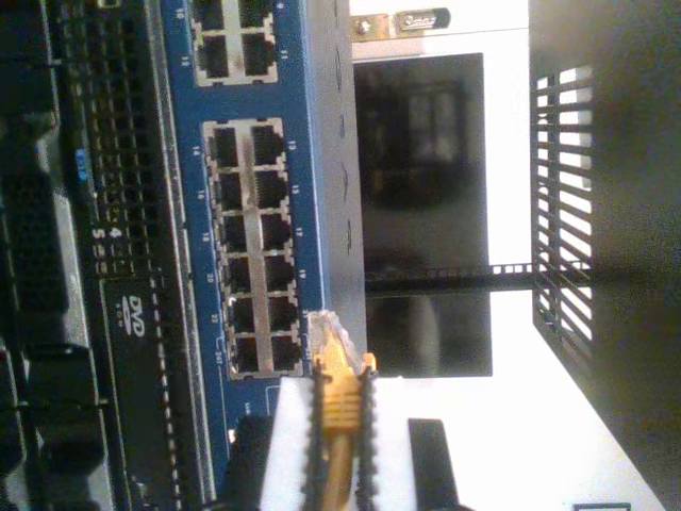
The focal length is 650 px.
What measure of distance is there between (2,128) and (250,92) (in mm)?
76

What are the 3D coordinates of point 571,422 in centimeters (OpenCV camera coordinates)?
(118.8, 89.8, 346.8)

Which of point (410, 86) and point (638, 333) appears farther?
point (410, 86)

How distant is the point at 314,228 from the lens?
0.697 ft

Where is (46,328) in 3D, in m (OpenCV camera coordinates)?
(-0.096, 0.024, 0.207)

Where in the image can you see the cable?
(337,410)

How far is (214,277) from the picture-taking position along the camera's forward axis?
0.709 feet

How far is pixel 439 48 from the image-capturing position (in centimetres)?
224.1

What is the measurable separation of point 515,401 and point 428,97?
6.442 ft

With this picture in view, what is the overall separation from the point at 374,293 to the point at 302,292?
75.3 cm

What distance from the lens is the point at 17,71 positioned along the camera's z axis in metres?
0.20

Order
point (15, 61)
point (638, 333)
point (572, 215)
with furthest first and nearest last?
point (572, 215) > point (638, 333) > point (15, 61)

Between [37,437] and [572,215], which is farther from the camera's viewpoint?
[572,215]

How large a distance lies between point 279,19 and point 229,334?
103mm

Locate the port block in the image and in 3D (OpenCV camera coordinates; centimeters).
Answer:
[252, 249], at (-3.2, -0.1, 21.4)

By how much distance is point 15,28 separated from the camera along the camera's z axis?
196 millimetres

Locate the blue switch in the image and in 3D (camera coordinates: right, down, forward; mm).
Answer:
[319, 159], at (-10, -32, 218)

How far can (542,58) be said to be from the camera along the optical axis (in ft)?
1.78

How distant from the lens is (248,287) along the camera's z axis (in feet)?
0.71

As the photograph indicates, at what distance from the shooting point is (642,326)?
35.4 cm
